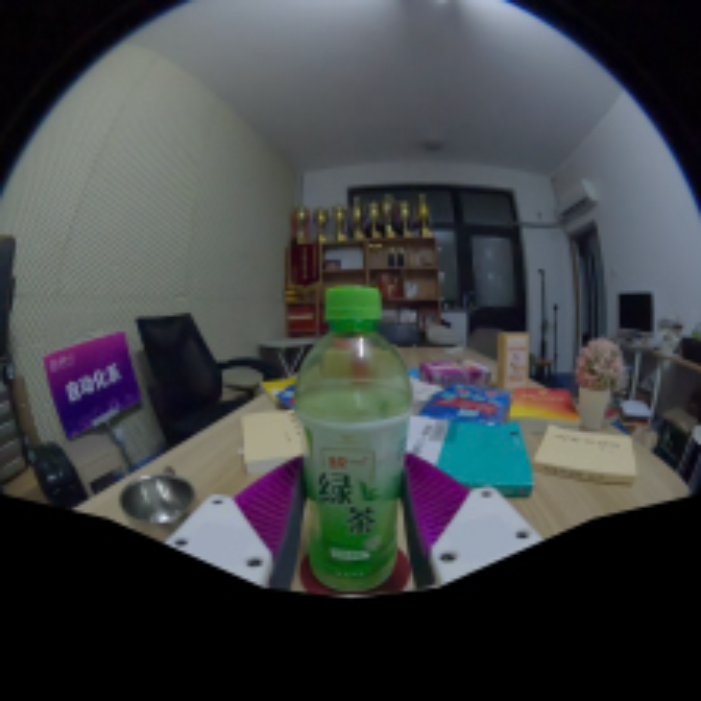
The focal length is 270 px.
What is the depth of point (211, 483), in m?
0.276
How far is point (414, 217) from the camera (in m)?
3.219
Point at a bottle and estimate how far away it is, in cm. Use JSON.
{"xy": [352, 439], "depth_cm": 10.4}
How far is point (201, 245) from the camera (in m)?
1.699
